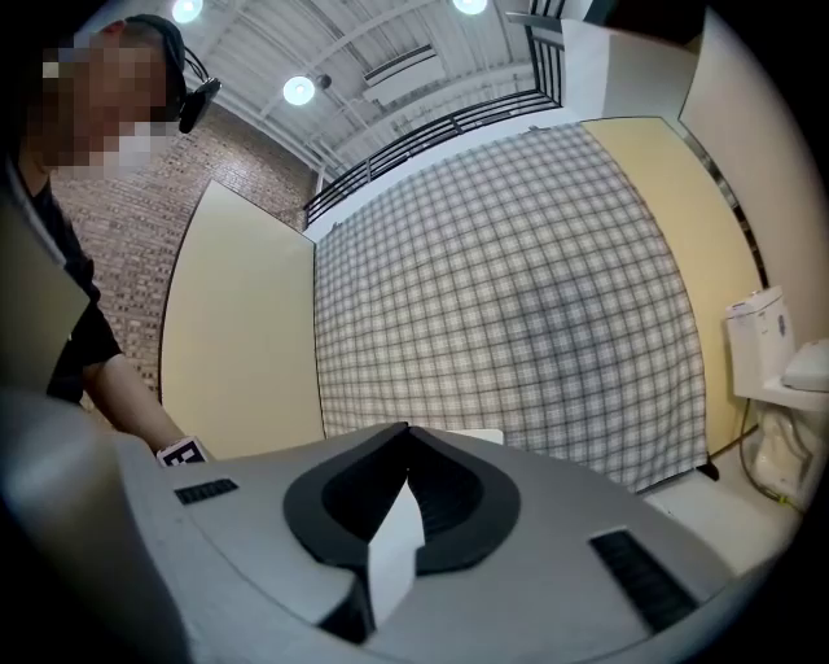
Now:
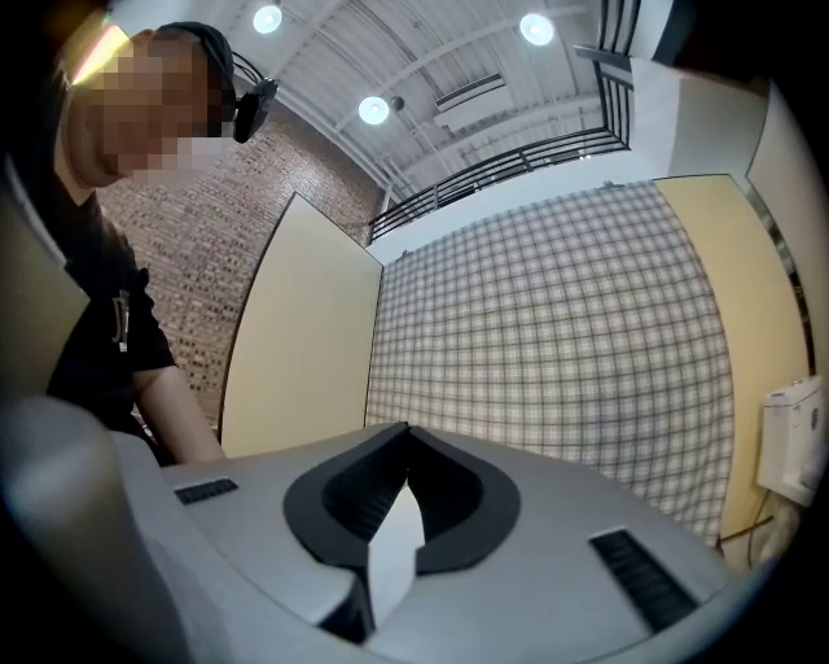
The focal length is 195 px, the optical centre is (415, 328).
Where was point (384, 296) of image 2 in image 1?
[318, 274]
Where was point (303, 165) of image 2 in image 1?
[228, 157]
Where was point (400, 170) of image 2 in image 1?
[332, 150]
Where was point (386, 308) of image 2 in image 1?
[322, 285]
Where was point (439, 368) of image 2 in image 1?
[383, 342]
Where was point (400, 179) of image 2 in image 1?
[333, 159]
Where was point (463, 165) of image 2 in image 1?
[395, 137]
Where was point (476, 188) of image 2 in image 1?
[408, 157]
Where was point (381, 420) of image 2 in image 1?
[335, 404]
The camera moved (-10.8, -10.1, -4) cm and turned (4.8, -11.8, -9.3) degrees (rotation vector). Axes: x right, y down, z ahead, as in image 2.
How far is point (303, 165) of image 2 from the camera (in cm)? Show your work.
In image 1: (228, 157)
Lens distortion: too large to triangulate
Depth: about 239.3 cm
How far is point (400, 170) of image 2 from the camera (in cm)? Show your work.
In image 1: (332, 150)
Lens distortion: too large to triangulate
Depth: about 377.6 cm
